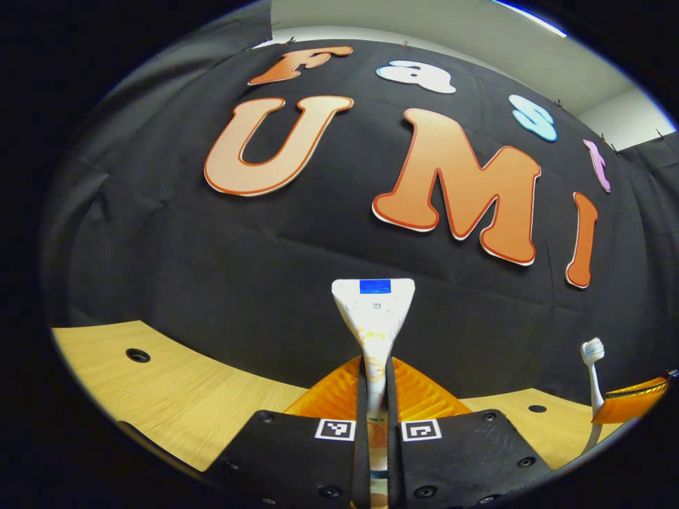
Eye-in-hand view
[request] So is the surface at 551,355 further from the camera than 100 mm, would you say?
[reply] Yes
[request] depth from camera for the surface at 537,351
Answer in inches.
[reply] 13.5 in or so.
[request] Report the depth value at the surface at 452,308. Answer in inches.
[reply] Around 15.1 in.
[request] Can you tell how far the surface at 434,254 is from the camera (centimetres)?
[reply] It's about 39.1 cm away.
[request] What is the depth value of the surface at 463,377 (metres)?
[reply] Around 0.370 m.
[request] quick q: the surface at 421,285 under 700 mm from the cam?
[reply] Yes
